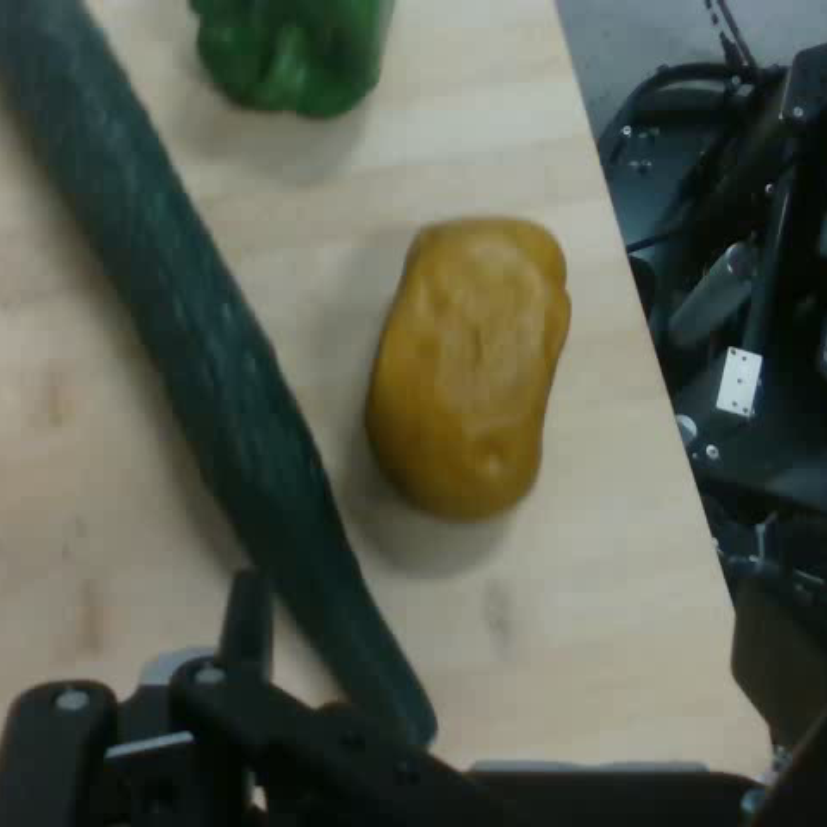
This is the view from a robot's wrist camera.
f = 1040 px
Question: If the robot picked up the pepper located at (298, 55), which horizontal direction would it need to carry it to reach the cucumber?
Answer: Left

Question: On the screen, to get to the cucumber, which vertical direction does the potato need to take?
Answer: Up

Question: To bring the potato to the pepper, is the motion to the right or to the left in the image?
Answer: Left

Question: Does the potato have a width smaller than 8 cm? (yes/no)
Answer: Yes

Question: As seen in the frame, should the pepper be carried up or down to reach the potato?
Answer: Down

